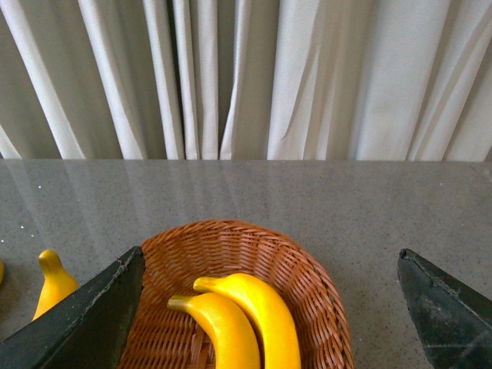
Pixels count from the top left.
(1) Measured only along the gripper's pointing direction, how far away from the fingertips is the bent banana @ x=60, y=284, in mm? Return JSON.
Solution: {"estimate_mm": 135}
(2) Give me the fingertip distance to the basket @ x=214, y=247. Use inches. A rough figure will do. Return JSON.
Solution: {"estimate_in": 11}
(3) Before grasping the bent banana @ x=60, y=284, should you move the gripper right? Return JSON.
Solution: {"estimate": false}
